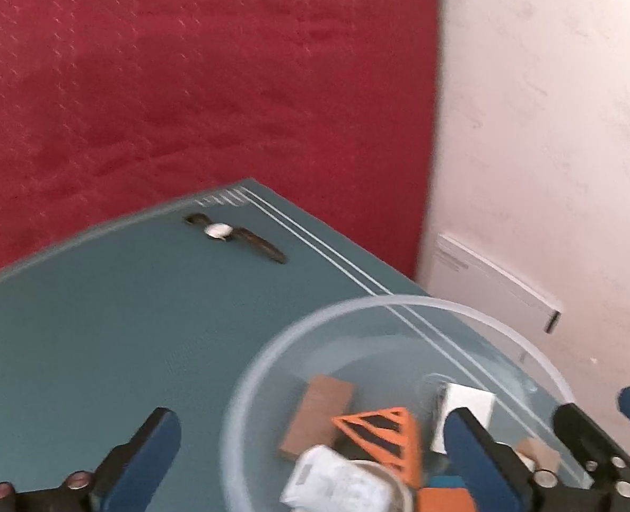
* **distant one of the spot at (183, 176), the white packet located at (339, 489):** The spot at (183, 176).
* **pixel of the brown block:** (317, 414)
* **orange lattice triangle (x, y):** (392, 436)
* **wristwatch (x, y):** (231, 232)
* **Distance (the spot at (360, 241), the spot at (178, 263)):** 51.9 cm.
* **the spot at (106, 123) distance from viewpoint:** 39.7 cm.
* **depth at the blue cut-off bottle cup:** No blue cut-off bottle cup visible.
